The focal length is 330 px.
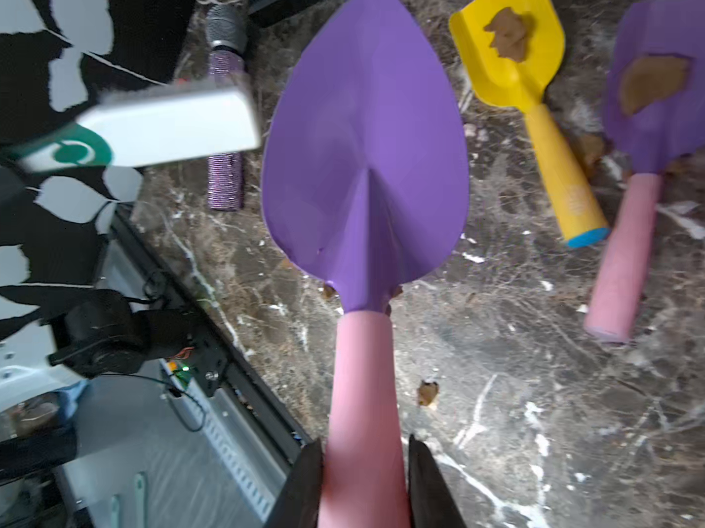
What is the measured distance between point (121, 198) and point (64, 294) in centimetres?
20.4

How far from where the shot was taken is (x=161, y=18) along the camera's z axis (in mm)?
546

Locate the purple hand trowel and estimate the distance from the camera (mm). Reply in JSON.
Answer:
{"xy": [365, 142], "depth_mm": 117}

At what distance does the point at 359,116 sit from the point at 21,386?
0.450 metres

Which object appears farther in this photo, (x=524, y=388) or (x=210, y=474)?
(x=210, y=474)

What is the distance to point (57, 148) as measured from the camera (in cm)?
18.0

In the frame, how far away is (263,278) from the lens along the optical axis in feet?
1.357

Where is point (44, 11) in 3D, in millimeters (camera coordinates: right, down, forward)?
(-413, -318, 459)

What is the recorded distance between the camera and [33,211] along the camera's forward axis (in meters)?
0.553

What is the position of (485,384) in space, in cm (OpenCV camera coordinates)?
(10.9, 9.3, 26.9)

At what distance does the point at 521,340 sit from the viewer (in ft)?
0.840

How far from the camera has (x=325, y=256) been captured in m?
0.112

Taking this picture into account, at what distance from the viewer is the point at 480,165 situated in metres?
0.279

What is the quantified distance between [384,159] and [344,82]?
0.093ft

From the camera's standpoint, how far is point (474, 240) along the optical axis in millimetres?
278

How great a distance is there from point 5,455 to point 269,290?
2.038ft

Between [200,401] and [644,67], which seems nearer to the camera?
[644,67]

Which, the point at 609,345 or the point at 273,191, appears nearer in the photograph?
the point at 273,191
